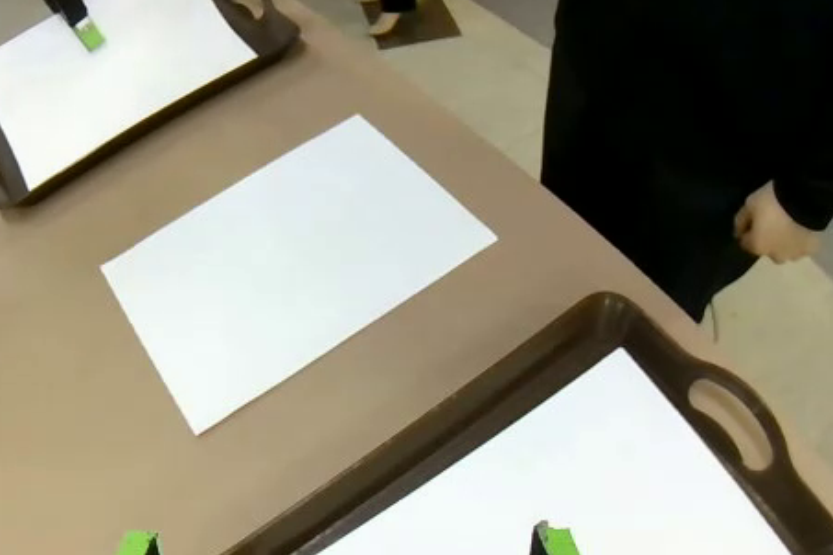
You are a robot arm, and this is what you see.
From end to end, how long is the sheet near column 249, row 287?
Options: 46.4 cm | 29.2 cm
29.2 cm
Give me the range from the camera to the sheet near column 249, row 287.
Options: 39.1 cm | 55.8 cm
55.8 cm
